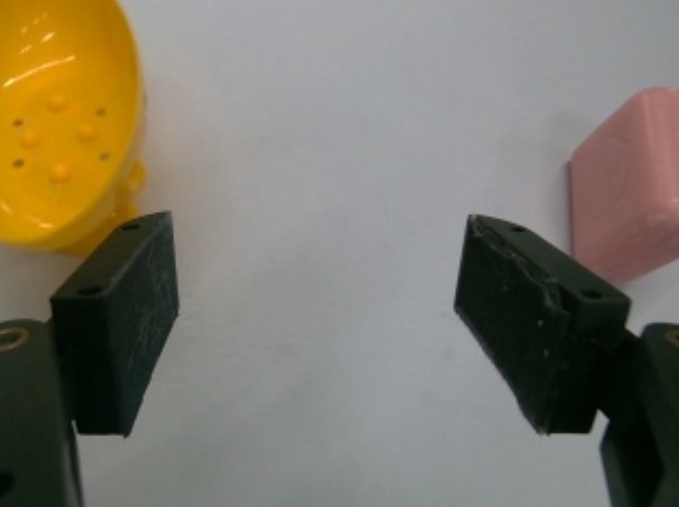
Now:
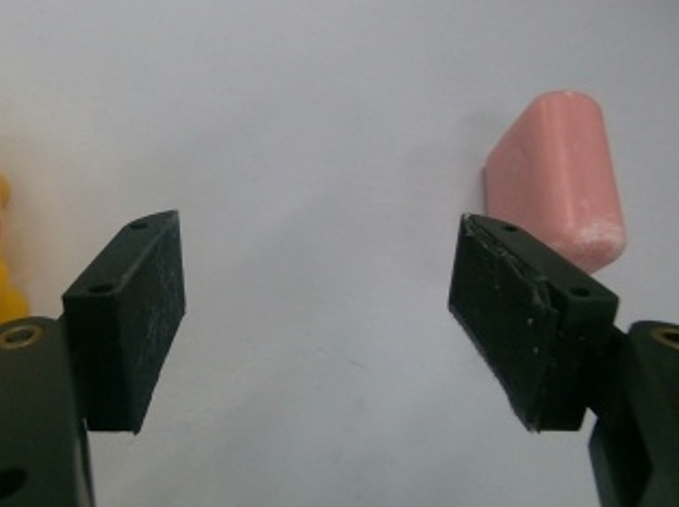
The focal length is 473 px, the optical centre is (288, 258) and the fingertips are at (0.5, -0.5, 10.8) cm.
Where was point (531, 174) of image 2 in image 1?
[631, 158]
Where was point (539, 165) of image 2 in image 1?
[640, 150]
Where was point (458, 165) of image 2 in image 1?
[542, 158]
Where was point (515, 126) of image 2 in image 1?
[610, 120]
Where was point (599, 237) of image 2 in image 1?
out of view
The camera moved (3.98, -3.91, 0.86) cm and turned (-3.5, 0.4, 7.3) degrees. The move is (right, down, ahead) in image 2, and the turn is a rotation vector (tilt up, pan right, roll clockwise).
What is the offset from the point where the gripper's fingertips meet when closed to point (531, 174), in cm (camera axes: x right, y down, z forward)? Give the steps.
Match in image 1: (631, 158)
Lens distortion: small
Corrected for the turn = (631, 158) rotated by (3.5, -0.4, -7.3) degrees = (615, 85)
Parallax in y = 85 - 174 = -89 px
Pixels from centre = 85 - 258 = -173 px
Depth = (focal length × move down - pixels from centre × move ahead) / parallax = (473 × (-3.91) - (-173) × 0.86) / (-89) = (-1849.43 - (-148.78)) / (-89) = -1700.65 / (-89) = 19.1 cm
Right of the camera = (x - centre x) × depth / focal length = (531 - 288) × 19.1 / 473 = 9.8 cm
Down from the camera = (y - centre y) × depth / focal length = (174 - 258) × 19.1 / 473 = -3.4 cm
Offset = (right, down, depth) - fingertips = (9.8, -3.4, 19.1) - (0.5, -0.5, 10.8) = (9.3, -2.9, 8.3) cm
Between the fingers? no
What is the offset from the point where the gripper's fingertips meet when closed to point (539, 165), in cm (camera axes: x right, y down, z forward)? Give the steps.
Match in image 1: (640, 150)
Lens distortion: small
Corrected for the turn = (640, 150) rotated by (3.5, -0.4, -7.3) degrees = (623, 75)
Parallax in y = 75 - 165 = -90 px
Pixels from centre = 75 - 258 = -183 px
Depth = (focal length × move down - pixels from centre × move ahead) / parallax = (473 × (-3.91) - (-183) × 0.86) / (-90) = (-1849.43 - (-157.38)) / (-90) = -1692.05 / (-90) = 18.8 cm
Right of the camera = (x - centre x) × depth / focal length = (539 - 288) × 18.8 / 473 = 10.0 cm
Down from the camera = (y - centre y) × depth / focal length = (165 - 258) × 18.8 / 473 = -3.7 cm
Offset = (right, down, depth) - fingertips = (10.0, -3.7, 18.8) - (0.5, -0.5, 10.8) = (9.5, -3.2, 8.0) cm
Between the fingers? no
